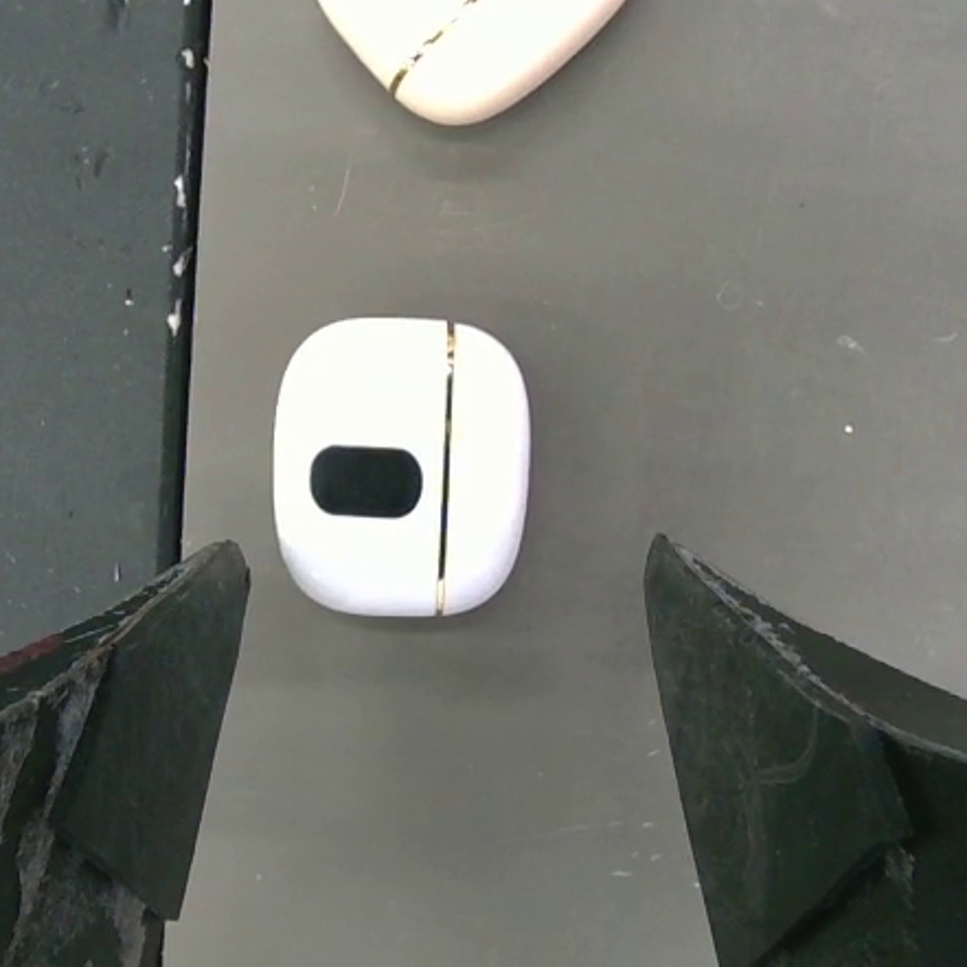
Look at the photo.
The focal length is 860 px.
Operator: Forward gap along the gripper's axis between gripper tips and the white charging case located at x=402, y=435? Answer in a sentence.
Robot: The fingertips would draw even with the white charging case located at x=402, y=435 after a forward move of 1.4 cm.
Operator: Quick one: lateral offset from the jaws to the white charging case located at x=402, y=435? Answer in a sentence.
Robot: The lateral offset of the white charging case located at x=402, y=435 from the gripper fingertips is 0.7 cm to the left.
